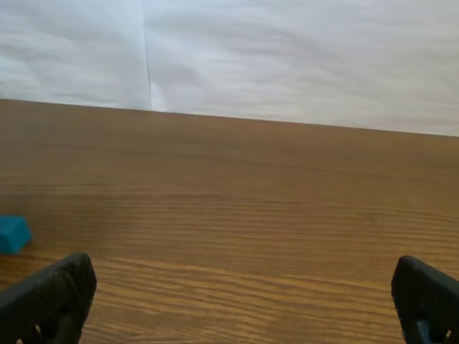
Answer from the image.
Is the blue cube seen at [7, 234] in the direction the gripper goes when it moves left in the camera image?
yes
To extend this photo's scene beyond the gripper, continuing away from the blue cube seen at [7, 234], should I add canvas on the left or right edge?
right
